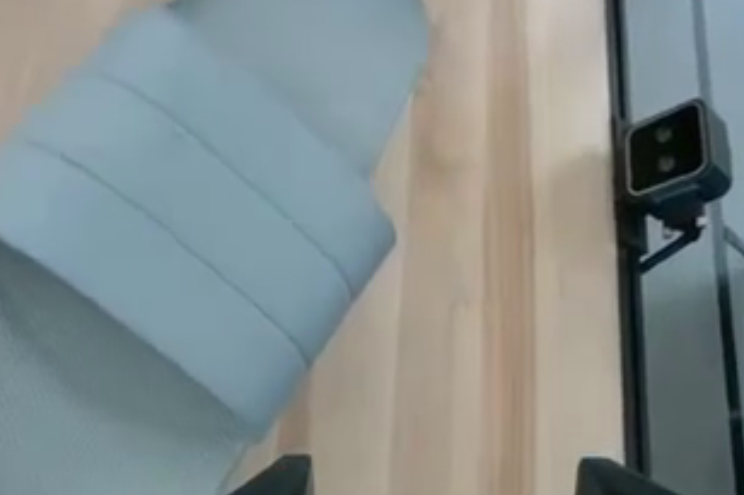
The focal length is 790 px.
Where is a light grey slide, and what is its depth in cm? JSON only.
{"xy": [136, 271], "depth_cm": 19.0}
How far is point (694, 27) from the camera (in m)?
2.573
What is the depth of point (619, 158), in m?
0.426
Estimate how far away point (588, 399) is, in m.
0.366
